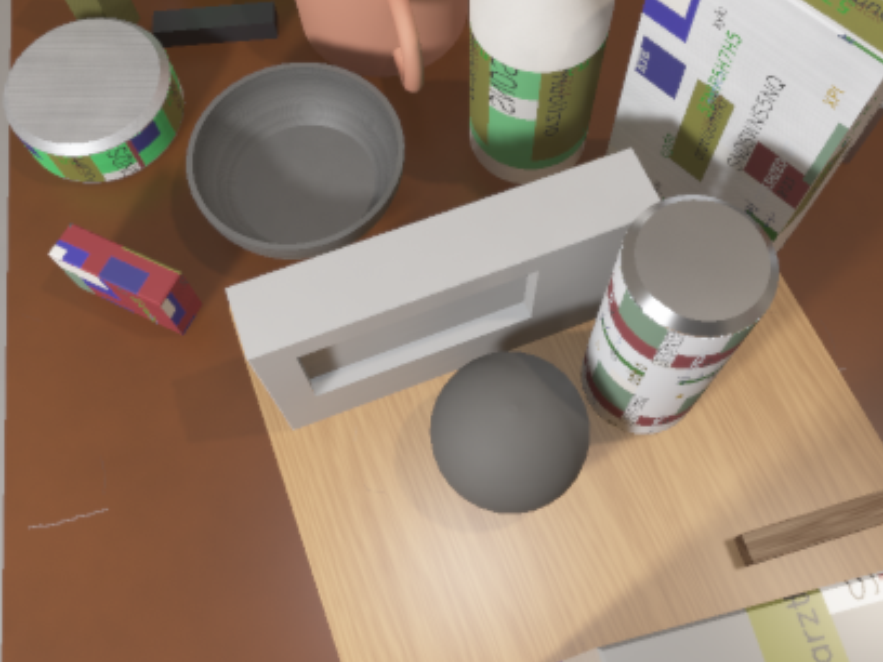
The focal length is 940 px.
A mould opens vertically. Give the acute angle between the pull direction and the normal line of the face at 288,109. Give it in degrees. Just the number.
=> 54
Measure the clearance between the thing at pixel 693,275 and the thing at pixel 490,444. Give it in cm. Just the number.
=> 1.0
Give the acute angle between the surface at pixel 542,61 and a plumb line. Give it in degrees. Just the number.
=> 0
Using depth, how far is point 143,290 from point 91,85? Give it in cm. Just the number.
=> 12.3
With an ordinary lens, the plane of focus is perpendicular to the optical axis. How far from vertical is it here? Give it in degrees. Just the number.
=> 69
